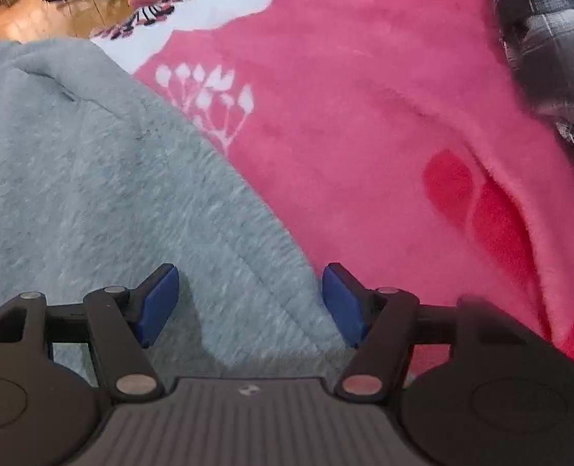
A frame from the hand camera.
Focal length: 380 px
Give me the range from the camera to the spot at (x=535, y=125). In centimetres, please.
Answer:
19.7
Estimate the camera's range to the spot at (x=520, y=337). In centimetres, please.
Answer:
7.2
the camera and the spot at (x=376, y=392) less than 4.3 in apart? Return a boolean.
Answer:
True
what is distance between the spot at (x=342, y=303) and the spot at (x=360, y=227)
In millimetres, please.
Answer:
81
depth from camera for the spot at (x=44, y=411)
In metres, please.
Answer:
0.045
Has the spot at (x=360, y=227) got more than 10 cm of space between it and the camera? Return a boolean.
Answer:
True
